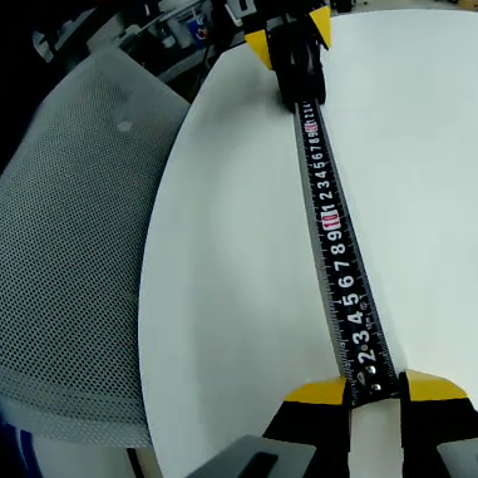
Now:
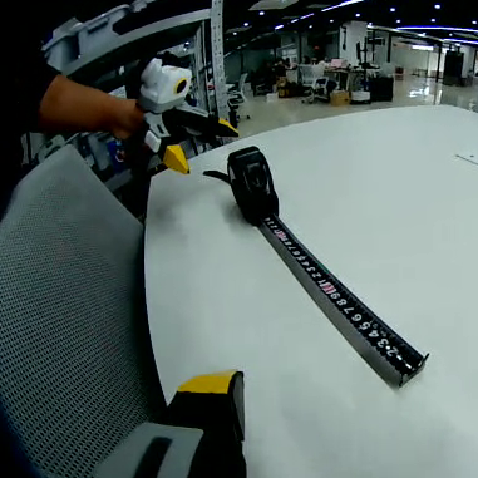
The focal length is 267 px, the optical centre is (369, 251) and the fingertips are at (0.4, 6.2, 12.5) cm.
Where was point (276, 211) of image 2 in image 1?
[322, 97]
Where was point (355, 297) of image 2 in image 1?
[357, 249]
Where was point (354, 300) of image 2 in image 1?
[354, 252]
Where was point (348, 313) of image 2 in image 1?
[337, 267]
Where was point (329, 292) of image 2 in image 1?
[328, 228]
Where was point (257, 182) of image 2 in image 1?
[292, 58]
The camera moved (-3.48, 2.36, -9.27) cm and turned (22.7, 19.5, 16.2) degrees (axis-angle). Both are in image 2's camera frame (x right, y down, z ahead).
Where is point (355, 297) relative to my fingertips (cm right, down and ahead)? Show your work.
In image 1: (357, 249)
Lens distortion: small
Corrected for the turn = (357, 249) rotated by (-22.7, -19.5, -16.2) degrees = (272, 383)
Shift in y = 383 - 297 = 86 px
Pixels from centre = 383 - 251 = 132 px
Depth = (focal length × move down - pixels from centre × move ahead) / shift = (267 × 2.36 - 132 × (-9.27)) / 86 = (630.12 - (-1223.64)) / 86 = 1853.76 / 86 = 21.6 cm
Right of the camera = (x - centre x) × depth / focal length = (355 - 369) × 21.6 / 267 = -1.1 cm
Down from the camera = (y - centre y) × depth / focal length = (297 - 251) × 21.6 / 267 = 3.7 cm
Offset = (right, down, depth) - fingertips = (-1.1, 3.7, 21.6) - (0.4, 6.2, 12.5) = (-1.5, -2.5, 9.1) cm
Would closing now pinch that exact spot? no
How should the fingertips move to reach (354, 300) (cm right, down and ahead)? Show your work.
In image 1: (354, 252)
Lens distortion: small
Corrected for the turn = (354, 252) rotated by (-22.7, -19.5, -16.2) degrees = (269, 388)
Shift in y = 388 - 300 = 88 px
Pixels from centre = 388 - 251 = 137 px
Depth = (focal length × move down - pixels from centre × move ahead) / shift = (267 × 2.36 - 137 × (-9.27)) / 88 = (630.12 - (-1269.99)) / 88 = 1900.11 / 88 = 21.6 cm
Right of the camera = (x - centre x) × depth / focal length = (354 - 369) × 21.6 / 267 = -1.2 cm
Down from the camera = (y - centre y) × depth / focal length = (300 - 251) × 21.6 / 267 = 4.0 cm
Offset = (right, down, depth) - fingertips = (-1.2, 4.0, 21.6) - (0.4, 6.2, 12.5) = (-1.6, -2.2, 9.1) cm
Would closing now pinch that exact spot? no
